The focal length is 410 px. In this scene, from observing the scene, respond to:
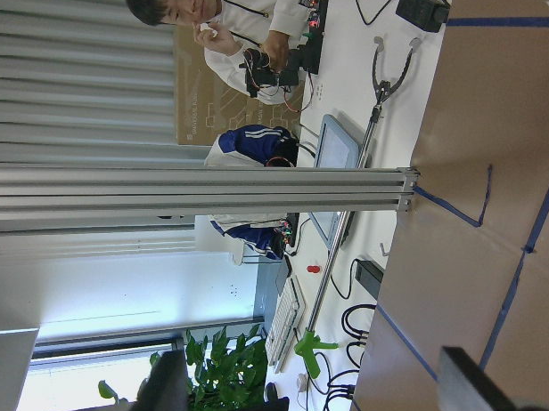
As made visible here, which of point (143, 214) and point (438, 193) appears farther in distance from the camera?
point (438, 193)

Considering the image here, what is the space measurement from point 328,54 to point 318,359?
0.849 meters

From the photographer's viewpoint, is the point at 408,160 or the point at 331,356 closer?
the point at 408,160

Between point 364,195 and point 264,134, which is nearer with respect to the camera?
point 364,195

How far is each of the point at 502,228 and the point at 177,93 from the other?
2.676m

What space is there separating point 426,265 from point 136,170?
43.9 centimetres

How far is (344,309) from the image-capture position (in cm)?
105.5

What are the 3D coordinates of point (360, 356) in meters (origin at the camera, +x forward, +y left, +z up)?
(0.915, -0.191, -0.335)

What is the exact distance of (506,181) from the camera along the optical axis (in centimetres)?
48.8

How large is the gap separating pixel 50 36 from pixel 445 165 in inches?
125.46

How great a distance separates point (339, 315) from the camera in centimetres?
108.5

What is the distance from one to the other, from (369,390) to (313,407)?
48.6cm

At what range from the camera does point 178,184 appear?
53.3 cm

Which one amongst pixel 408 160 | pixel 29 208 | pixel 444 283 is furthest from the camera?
pixel 408 160

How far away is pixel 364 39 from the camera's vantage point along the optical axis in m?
0.936

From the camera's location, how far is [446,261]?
0.588 meters

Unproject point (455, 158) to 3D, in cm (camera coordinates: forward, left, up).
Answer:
(56.7, -24.9, 6.4)

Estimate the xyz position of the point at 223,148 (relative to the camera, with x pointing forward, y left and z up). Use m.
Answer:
(1.675, 0.206, 0.232)

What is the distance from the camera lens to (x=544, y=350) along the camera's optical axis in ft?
1.453

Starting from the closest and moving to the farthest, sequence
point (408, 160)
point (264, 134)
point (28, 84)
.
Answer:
point (408, 160), point (264, 134), point (28, 84)

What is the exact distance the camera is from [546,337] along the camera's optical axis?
17.38 inches

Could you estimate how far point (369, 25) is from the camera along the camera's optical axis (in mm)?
914

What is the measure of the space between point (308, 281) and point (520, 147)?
85.7 cm
